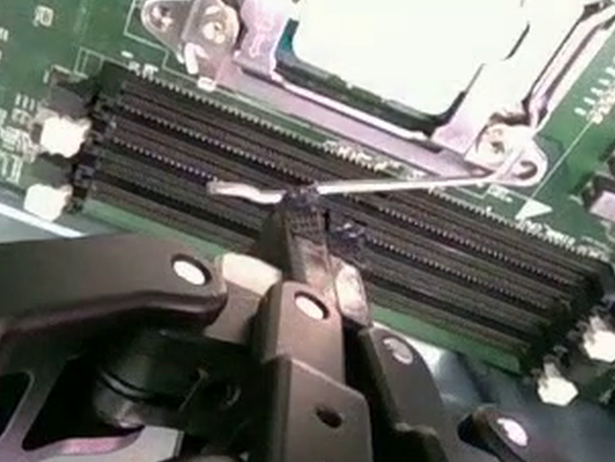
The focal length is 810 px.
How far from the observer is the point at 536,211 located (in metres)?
0.212

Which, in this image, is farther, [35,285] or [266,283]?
[266,283]

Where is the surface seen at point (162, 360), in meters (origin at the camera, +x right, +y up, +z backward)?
(-0.019, -0.017, -0.104)

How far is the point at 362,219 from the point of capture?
21.5 cm

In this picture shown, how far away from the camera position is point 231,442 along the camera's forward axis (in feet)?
0.321

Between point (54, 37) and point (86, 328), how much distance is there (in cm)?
11.7

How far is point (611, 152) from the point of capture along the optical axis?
0.201 metres

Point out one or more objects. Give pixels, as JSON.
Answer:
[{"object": "thin silvery wire lever", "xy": [407, 187]}]

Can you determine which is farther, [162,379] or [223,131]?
[223,131]

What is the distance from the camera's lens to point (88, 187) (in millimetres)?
205

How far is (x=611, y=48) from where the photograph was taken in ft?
0.609

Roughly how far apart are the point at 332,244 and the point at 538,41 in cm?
6.7

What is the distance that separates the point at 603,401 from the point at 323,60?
145mm

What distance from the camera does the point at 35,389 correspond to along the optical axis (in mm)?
93

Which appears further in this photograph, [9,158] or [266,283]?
[9,158]

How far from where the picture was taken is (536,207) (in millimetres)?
212

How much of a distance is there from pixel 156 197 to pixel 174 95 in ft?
0.099

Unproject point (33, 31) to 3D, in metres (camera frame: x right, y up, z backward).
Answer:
(-0.064, 0.046, -0.189)
